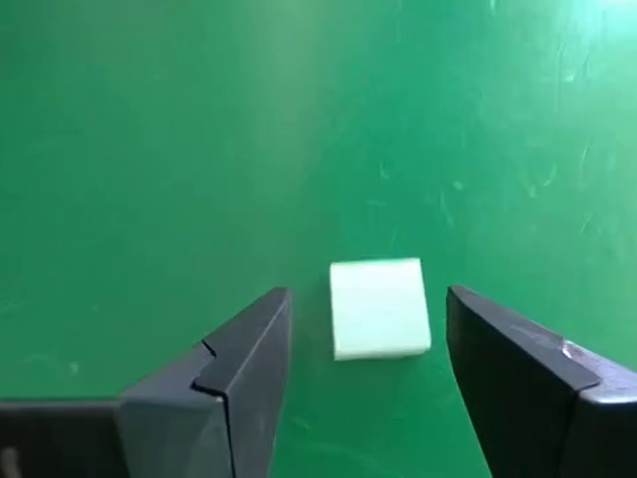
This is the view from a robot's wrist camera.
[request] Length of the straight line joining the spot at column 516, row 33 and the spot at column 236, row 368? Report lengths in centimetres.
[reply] Just about 21.4 centimetres.
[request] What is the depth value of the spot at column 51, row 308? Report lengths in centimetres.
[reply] About 15.5 centimetres from the camera.
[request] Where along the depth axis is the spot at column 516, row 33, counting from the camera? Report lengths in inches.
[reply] I'd say 8.0 inches.
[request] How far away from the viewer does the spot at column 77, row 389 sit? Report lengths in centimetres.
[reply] That's 14.6 centimetres.
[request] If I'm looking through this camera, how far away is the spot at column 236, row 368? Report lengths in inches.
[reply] About 2.6 inches from the camera.
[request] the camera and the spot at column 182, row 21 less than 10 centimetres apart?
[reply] nope
